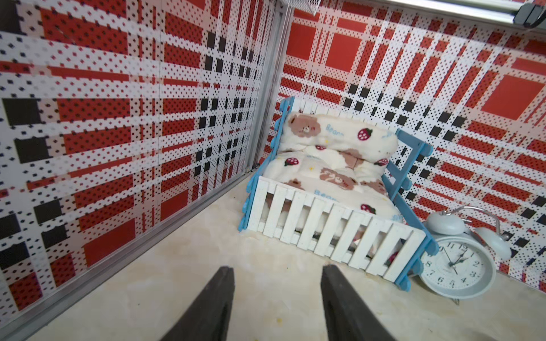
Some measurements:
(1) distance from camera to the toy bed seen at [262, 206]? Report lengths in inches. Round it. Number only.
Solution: 13
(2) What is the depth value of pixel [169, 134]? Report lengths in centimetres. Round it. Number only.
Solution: 31
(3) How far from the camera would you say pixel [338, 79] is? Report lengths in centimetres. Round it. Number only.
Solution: 51
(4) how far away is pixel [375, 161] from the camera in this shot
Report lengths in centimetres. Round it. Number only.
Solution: 48
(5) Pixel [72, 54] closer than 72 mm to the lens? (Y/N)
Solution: N.
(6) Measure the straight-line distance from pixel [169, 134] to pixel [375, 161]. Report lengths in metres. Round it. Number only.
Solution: 0.46
